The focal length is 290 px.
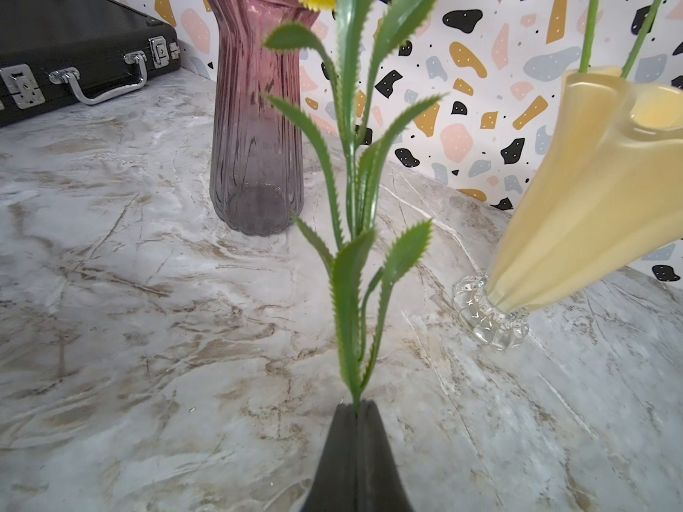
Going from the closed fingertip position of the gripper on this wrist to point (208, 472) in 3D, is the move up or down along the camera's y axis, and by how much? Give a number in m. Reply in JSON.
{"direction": "down", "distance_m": 0.086}

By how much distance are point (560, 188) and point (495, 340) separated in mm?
165

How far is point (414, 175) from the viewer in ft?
1.618

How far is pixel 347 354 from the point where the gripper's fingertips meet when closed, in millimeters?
20

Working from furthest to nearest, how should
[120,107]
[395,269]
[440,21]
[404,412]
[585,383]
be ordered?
[120,107], [440,21], [585,383], [404,412], [395,269]

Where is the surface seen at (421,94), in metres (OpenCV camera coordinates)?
(0.132, -0.246, 0.463)

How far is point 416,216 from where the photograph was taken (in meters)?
0.423

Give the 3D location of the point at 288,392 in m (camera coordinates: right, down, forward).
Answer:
(-0.043, 0.105, 0.240)

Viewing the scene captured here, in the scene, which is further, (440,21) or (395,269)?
(440,21)

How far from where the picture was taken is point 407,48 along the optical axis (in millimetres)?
432

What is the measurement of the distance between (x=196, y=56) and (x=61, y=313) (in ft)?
1.654

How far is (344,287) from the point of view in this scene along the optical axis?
0.295 feet

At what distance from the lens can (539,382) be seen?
29.1cm

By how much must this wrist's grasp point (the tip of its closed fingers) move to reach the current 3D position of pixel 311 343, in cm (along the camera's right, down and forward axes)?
(-3.3, 2.6, 17.5)

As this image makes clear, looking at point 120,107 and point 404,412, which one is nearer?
point 404,412

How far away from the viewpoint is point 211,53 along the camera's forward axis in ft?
1.779

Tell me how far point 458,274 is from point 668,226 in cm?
21.2

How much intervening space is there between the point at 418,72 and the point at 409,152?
0.393 feet

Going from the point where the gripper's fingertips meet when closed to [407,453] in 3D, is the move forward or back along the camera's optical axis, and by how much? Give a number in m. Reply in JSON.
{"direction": "forward", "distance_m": 0.133}

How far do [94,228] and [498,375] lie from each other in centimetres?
42.9

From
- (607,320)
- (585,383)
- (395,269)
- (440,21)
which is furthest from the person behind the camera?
(440,21)

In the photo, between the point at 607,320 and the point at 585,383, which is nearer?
the point at 585,383

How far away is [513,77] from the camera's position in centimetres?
40.3

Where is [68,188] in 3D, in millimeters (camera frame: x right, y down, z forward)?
(-291, -68, 324)

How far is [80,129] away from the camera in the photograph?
0.384 m

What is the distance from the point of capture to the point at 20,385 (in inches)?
8.30

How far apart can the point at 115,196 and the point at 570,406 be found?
52.7 centimetres
